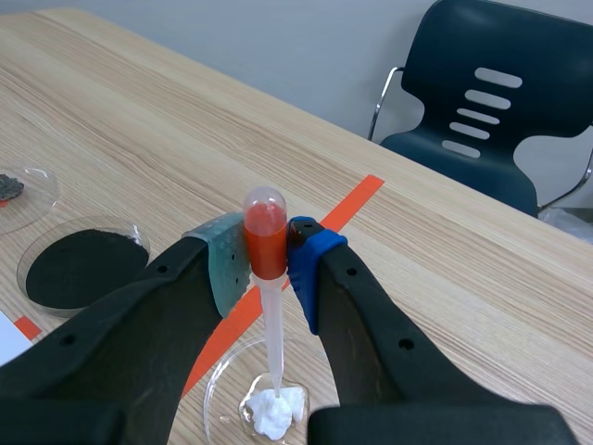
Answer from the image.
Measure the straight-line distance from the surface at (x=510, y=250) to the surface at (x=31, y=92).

About 57.8 centimeters.

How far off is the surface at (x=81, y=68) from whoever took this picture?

Roughly 50.1 centimeters from the viewpoint.

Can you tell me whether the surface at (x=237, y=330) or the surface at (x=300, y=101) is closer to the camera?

The nearer one is the surface at (x=237, y=330).

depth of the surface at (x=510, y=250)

The depth is 35.3 centimeters.

